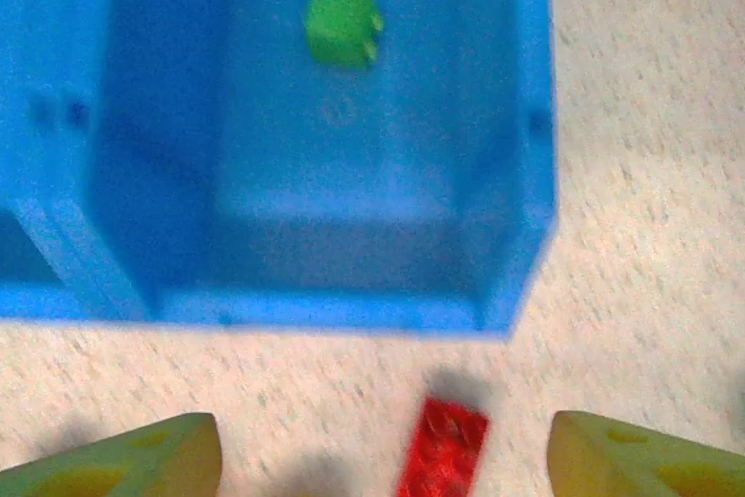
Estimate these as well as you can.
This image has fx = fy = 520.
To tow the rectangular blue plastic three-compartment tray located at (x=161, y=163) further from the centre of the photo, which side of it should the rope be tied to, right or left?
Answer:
left
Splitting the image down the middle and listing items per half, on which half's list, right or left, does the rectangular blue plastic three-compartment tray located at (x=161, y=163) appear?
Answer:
left
